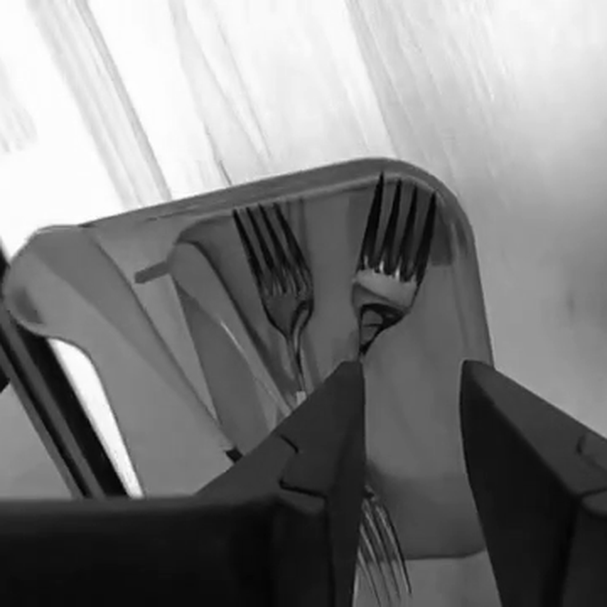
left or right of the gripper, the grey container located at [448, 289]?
right
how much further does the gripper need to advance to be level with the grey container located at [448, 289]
11.6 cm
